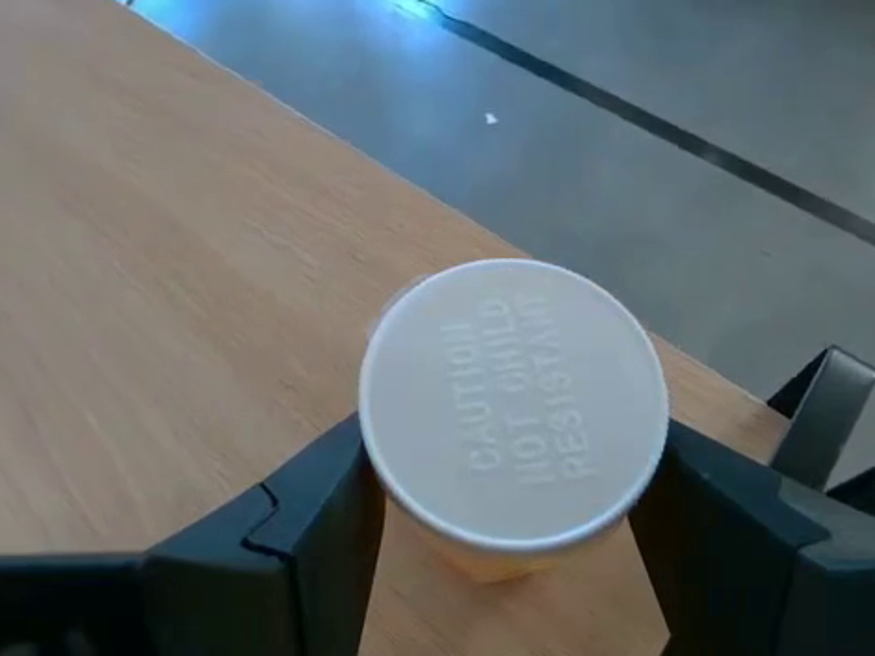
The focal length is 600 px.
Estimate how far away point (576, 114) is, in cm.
166.4
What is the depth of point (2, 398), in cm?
15.7
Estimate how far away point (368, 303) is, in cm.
17.4
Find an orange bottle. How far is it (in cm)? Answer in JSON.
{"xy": [509, 417], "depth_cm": 8.1}
